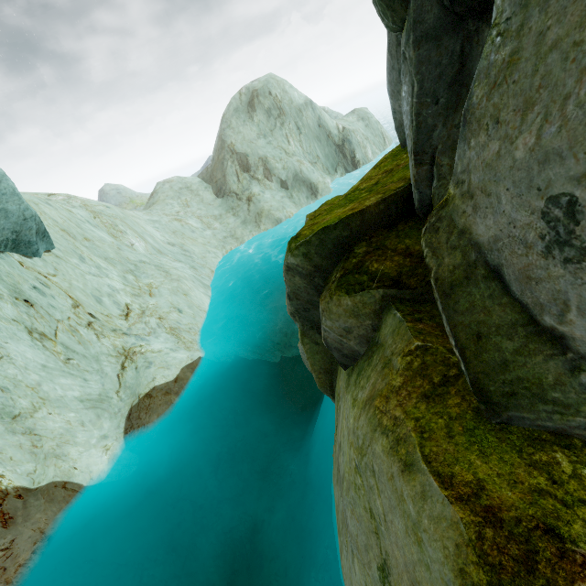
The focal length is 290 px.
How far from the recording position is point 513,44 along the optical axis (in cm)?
209

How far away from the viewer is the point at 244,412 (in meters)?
15.0

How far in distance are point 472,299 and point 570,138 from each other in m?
1.44

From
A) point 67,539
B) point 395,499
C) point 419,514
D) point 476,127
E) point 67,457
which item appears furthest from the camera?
point 67,457

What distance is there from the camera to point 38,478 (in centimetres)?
1094

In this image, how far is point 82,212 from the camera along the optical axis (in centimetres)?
1844

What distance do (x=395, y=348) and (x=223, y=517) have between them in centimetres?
1132

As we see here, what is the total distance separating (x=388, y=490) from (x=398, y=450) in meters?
0.55

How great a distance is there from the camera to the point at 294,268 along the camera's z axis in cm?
711

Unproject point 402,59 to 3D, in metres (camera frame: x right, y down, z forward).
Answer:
(1.80, -3.83, 4.82)

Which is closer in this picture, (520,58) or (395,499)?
(520,58)

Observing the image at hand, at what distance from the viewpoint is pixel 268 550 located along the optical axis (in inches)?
412

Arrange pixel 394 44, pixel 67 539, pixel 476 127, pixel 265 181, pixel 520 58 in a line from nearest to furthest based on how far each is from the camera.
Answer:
pixel 520 58, pixel 476 127, pixel 394 44, pixel 67 539, pixel 265 181

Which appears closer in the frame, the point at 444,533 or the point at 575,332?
the point at 575,332

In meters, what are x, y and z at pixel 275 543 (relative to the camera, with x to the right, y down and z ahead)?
(-0.64, 8.91, 10.42)

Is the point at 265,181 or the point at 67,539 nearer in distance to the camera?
the point at 67,539

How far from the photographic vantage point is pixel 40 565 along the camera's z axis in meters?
9.58

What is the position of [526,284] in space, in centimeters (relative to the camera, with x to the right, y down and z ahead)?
(188, -7, 236)

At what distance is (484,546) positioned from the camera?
83.0 inches

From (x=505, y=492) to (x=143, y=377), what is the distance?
14659 mm

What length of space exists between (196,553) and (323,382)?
8.12m

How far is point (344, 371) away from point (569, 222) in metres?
5.73

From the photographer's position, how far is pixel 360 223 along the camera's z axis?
6402 millimetres
